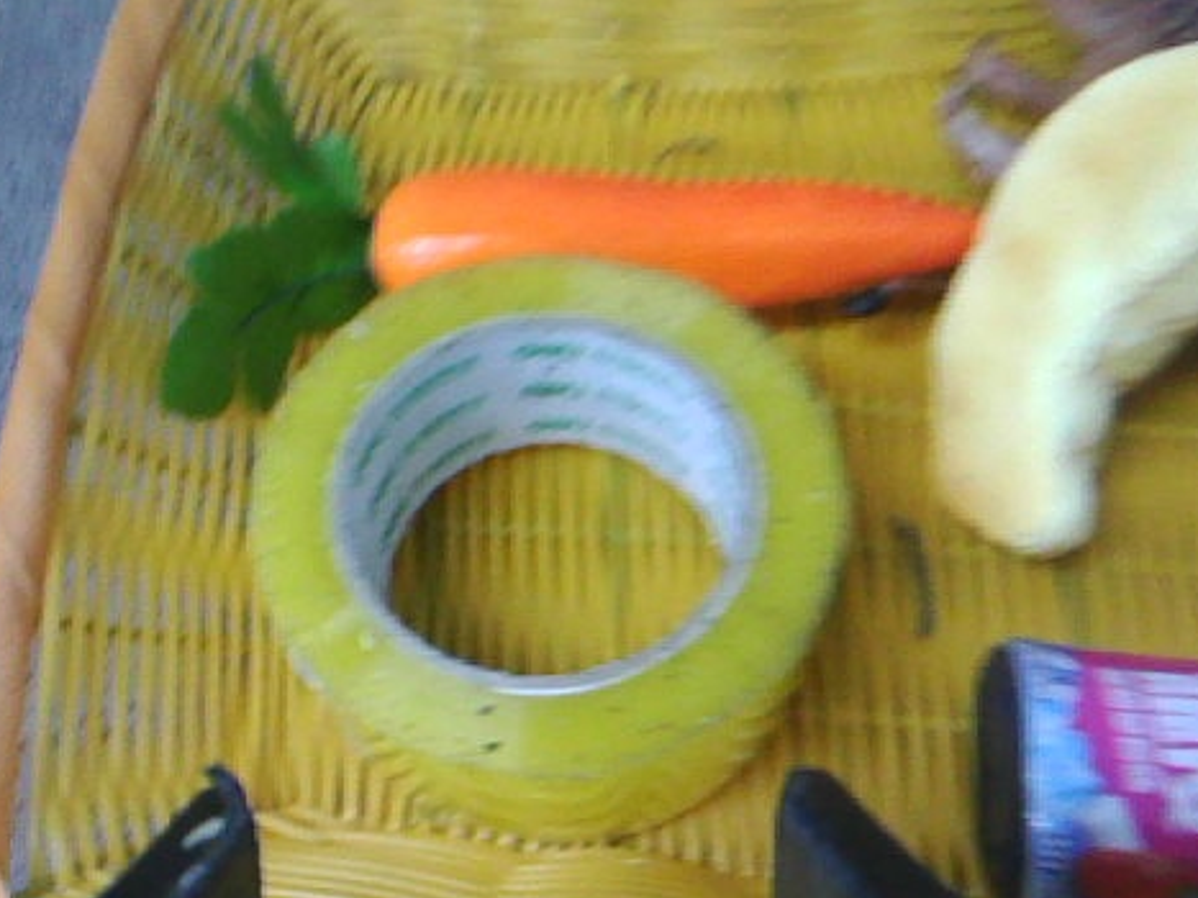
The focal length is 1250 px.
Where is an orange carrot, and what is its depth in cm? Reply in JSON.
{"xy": [768, 242], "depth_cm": 28.5}
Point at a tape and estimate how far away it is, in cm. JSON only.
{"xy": [501, 357], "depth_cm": 26.7}
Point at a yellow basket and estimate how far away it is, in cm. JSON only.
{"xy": [119, 665], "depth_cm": 24.4}
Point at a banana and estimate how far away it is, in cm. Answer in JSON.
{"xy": [1150, 203], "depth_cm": 24.4}
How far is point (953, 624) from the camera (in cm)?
26.7
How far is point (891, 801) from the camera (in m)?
0.251
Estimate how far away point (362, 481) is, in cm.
25.6
